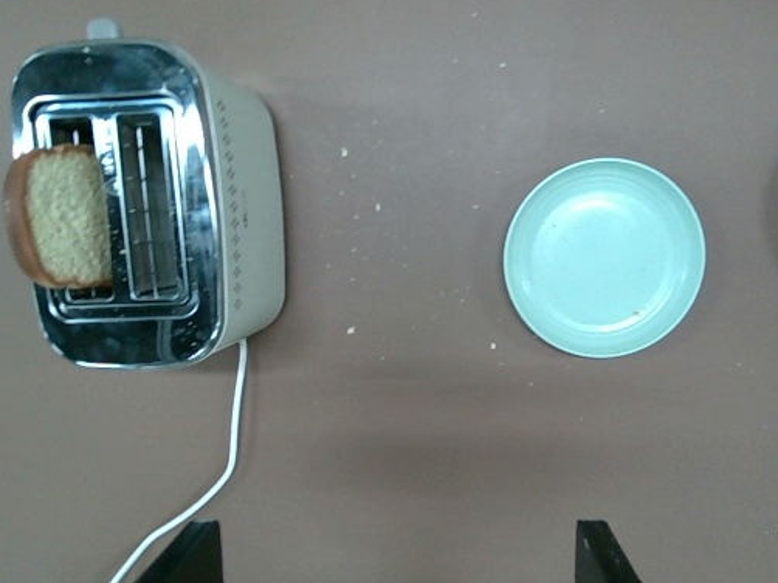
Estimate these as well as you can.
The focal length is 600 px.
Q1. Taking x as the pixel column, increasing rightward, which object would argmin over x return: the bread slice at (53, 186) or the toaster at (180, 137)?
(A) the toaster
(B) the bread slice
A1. B

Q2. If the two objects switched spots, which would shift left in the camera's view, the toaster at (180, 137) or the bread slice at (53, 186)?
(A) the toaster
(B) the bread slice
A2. A

